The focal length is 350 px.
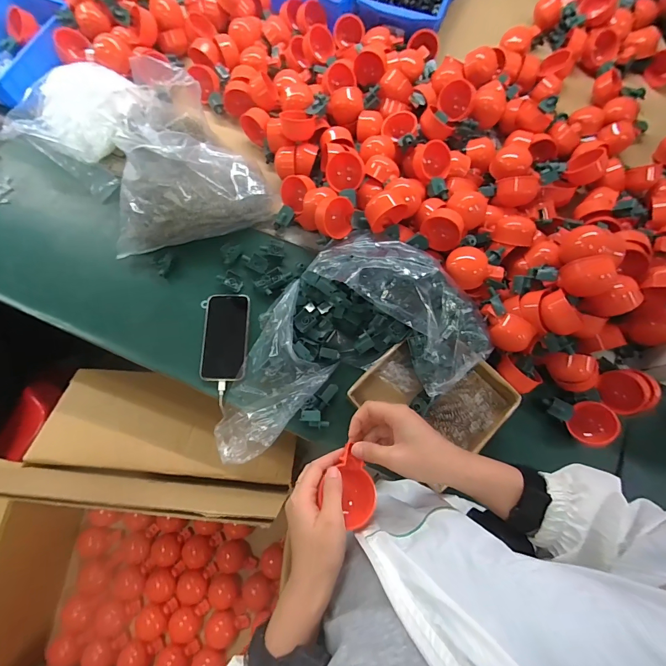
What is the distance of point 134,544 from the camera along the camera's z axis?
2.394 feet

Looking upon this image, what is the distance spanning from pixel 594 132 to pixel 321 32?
0.547 m

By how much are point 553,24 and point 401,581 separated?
40.03 inches

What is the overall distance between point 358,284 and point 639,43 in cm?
75.9

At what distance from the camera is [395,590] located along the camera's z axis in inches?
10.57

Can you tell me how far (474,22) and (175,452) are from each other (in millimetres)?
1083

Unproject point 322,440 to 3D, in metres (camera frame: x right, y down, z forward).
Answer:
(-0.017, 0.170, 0.556)

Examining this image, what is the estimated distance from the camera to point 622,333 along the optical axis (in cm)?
53.7

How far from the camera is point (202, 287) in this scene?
61.5 cm

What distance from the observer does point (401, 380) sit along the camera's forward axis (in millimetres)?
562

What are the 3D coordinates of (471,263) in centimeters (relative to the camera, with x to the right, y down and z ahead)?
(20.7, -10.3, 52.7)

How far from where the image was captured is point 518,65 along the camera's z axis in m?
0.675

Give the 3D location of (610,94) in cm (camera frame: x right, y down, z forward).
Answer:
(52.9, -45.5, 67.3)

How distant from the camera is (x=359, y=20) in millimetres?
722

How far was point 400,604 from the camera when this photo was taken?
0.256 m

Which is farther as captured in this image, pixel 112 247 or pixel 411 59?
pixel 411 59

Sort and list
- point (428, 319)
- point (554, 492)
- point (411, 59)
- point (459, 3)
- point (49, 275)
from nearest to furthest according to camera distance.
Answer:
point (554, 492)
point (428, 319)
point (49, 275)
point (411, 59)
point (459, 3)

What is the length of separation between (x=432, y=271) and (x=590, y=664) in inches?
16.17

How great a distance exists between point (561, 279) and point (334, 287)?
12.72 inches

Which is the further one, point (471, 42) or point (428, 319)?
point (471, 42)

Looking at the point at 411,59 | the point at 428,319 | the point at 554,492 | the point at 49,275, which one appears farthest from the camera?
the point at 411,59

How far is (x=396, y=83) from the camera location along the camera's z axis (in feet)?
2.094
